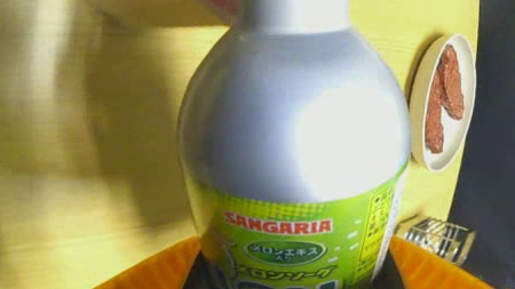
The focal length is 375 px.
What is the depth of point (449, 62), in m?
0.466
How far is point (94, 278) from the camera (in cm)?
19.7
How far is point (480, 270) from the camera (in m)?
0.670
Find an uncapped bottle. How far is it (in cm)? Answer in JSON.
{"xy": [292, 124], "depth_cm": 7.9}
